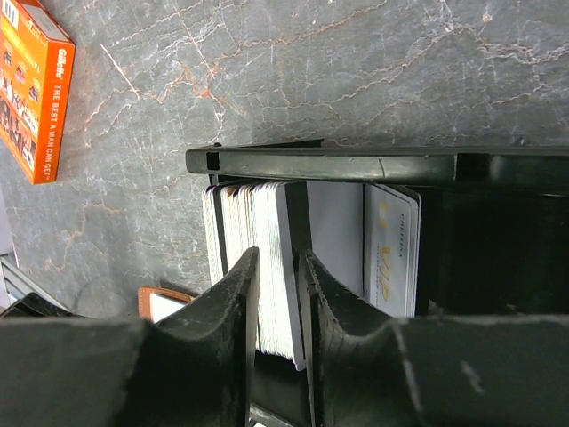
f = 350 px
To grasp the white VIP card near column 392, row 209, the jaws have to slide right.
